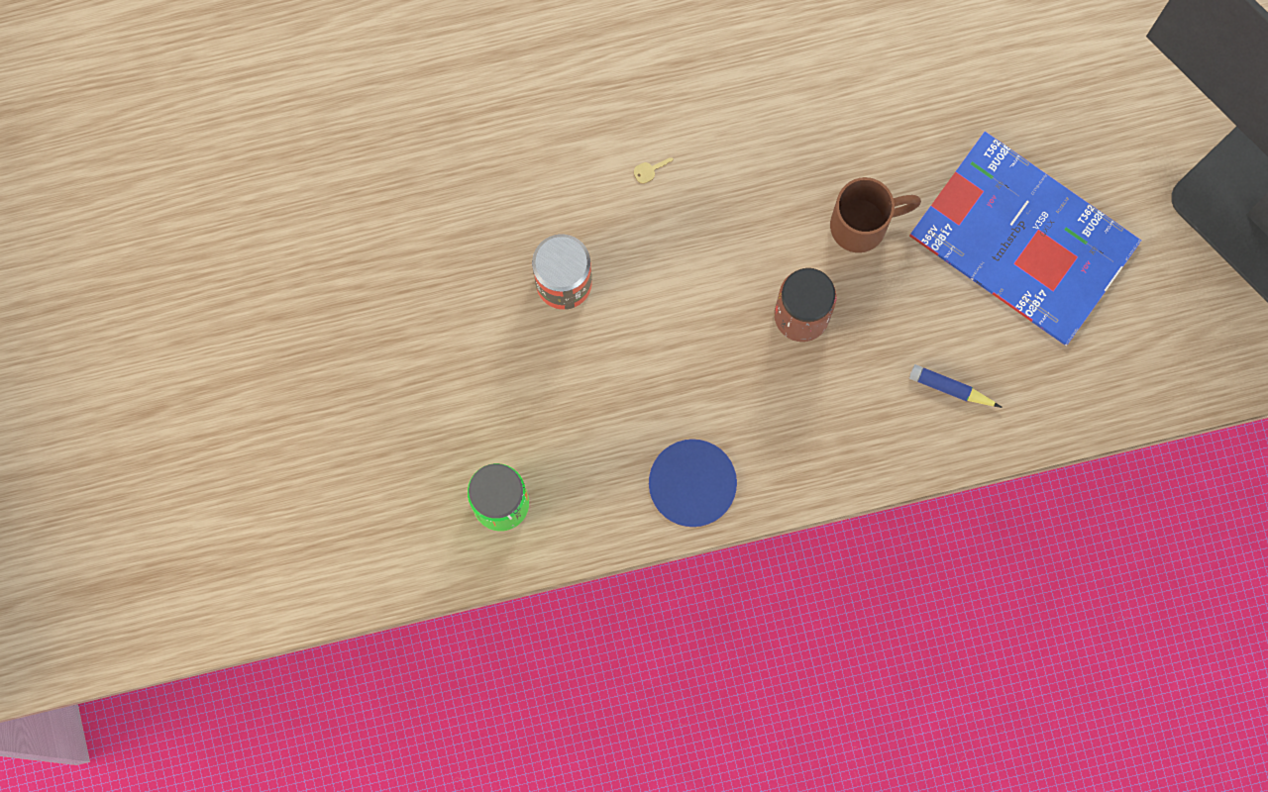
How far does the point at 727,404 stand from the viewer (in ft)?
10.928

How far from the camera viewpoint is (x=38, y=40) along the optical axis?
339.7 cm

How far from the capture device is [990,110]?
3383 millimetres

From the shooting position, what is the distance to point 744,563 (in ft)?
13.771

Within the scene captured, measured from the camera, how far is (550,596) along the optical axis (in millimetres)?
4190

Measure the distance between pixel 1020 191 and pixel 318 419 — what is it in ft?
2.829

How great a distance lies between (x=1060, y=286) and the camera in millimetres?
3341

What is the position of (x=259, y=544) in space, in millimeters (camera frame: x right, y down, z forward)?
(-432, 171, 3307)

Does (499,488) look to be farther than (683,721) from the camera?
No

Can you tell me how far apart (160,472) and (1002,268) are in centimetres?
100.6

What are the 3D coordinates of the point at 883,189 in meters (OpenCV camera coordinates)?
(0.284, -0.236, 3.271)

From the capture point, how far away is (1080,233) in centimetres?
335.1

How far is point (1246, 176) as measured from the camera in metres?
3.361

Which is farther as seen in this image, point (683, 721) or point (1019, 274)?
point (683, 721)

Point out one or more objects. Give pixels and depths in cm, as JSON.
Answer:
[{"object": "can", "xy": [562, 271], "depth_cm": 323.0}, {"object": "marker", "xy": [949, 386], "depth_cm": 331.5}]

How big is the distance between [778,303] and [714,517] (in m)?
0.261

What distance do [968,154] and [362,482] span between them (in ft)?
2.643

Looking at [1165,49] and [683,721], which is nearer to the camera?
[1165,49]
